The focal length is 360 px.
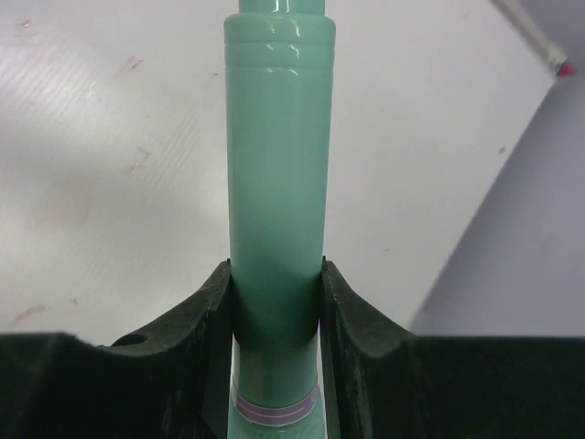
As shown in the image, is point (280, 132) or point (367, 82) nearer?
point (280, 132)

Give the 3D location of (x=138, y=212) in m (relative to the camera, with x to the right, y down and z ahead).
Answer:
(-0.140, -0.007, 0.327)

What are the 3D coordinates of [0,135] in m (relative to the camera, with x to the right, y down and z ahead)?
(-0.238, -0.069, 0.291)

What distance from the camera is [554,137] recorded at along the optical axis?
0.447 m

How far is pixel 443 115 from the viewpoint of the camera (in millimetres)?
414

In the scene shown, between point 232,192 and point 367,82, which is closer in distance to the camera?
point 232,192

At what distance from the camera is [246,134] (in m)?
0.103

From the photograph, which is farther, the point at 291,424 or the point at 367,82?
the point at 367,82

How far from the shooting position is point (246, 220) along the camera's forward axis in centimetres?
11.1

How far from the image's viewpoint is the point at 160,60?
0.321 m

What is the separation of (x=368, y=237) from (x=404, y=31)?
0.751ft

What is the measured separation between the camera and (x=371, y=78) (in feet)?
1.257

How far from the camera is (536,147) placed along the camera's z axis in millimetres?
460

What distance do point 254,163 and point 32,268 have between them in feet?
0.980

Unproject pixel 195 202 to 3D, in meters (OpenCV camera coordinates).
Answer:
(-0.092, -0.016, 0.341)

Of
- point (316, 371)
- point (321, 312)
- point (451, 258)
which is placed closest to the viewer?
point (321, 312)

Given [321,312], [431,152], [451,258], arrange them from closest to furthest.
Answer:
1. [321,312]
2. [431,152]
3. [451,258]

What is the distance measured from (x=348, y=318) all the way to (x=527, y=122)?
49.0 centimetres

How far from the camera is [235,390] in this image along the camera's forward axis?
0.447 feet

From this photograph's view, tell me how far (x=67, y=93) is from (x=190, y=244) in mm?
166

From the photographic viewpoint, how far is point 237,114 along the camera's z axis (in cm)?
10.3

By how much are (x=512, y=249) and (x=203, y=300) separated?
41.7 cm
